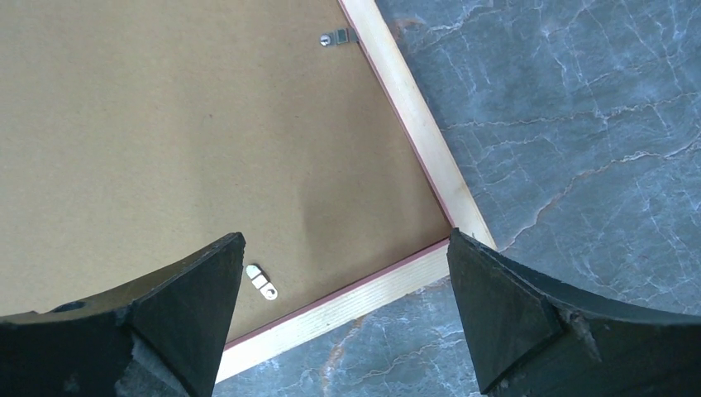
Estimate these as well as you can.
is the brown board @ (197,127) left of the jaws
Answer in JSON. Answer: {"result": true}
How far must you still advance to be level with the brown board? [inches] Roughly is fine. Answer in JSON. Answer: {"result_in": 3}
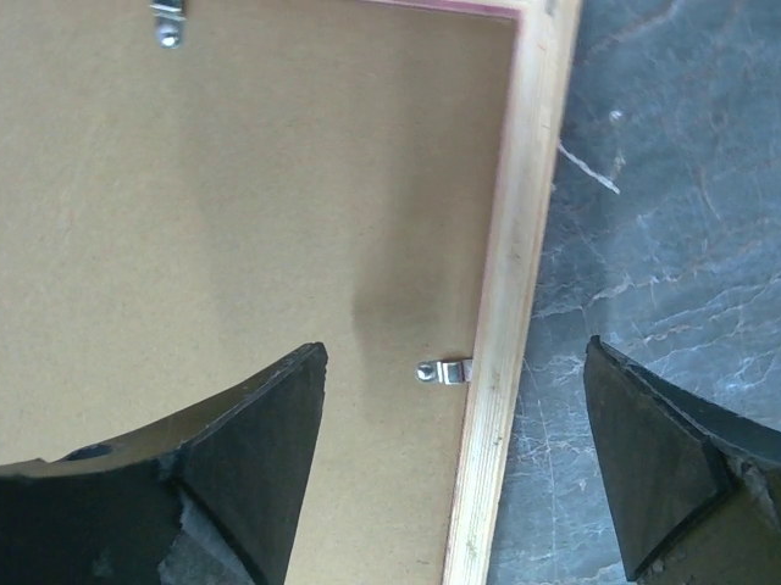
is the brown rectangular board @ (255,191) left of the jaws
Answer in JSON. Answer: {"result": true}
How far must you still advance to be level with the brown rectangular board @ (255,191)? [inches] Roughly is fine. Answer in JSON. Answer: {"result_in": 2}
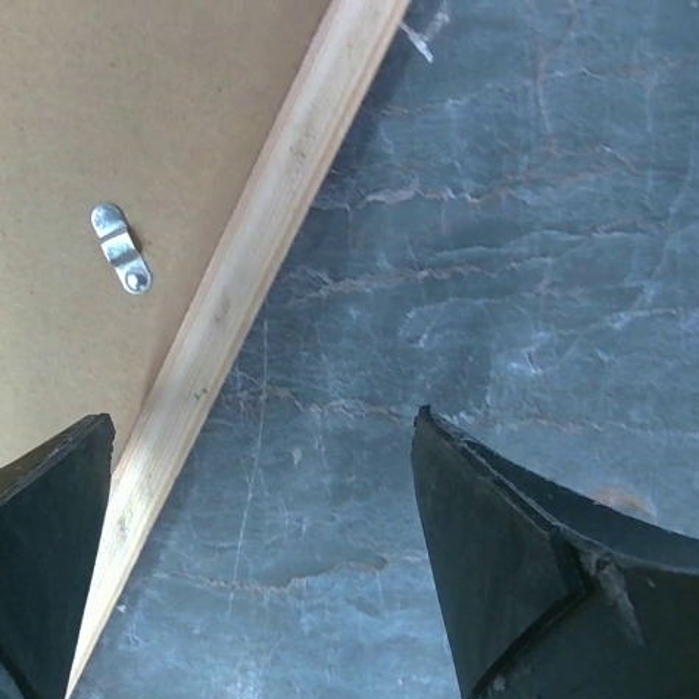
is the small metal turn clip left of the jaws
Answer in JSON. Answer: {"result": true}
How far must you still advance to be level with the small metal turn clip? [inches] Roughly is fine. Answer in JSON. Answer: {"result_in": 2}
